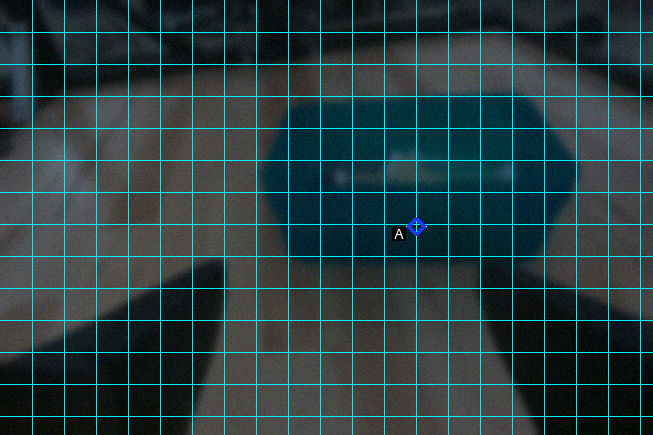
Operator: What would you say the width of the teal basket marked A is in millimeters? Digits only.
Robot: 180
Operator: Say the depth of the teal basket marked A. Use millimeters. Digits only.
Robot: 259
